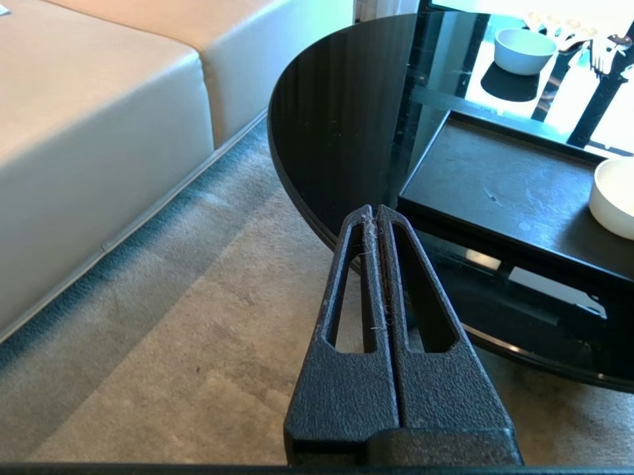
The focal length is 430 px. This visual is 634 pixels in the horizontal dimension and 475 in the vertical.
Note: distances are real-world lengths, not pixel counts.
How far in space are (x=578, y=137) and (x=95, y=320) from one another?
98.4 centimetres

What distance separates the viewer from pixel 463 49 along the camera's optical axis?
885 millimetres

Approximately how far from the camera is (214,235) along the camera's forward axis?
43.63 inches

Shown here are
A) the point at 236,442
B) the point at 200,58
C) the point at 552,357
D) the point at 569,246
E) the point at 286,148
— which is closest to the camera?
the point at 552,357

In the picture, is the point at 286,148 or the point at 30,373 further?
the point at 30,373

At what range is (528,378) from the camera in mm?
854

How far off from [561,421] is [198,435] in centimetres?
67.7

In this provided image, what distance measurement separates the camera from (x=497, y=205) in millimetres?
550

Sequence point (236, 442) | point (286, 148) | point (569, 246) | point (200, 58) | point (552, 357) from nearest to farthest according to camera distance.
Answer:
point (552, 357)
point (569, 246)
point (286, 148)
point (236, 442)
point (200, 58)

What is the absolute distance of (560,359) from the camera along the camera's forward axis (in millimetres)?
407

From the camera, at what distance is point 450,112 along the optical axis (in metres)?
0.681

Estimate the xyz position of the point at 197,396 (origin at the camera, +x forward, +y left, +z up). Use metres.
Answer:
(0.821, 0.226, -0.300)

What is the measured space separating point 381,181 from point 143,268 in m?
0.679

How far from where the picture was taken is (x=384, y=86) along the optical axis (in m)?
0.761

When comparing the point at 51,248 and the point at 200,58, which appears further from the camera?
the point at 200,58

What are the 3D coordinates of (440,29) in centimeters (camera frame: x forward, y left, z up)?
(94.6, -27.3, 45.9)

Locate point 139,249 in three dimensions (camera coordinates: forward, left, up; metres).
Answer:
(1.074, 0.431, -0.029)

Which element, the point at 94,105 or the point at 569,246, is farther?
the point at 94,105

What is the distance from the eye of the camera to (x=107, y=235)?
87.7cm

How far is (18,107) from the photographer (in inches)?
27.82

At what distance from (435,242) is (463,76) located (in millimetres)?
449

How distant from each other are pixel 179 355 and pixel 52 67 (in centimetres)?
58.4

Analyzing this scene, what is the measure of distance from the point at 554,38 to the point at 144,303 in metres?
1.091
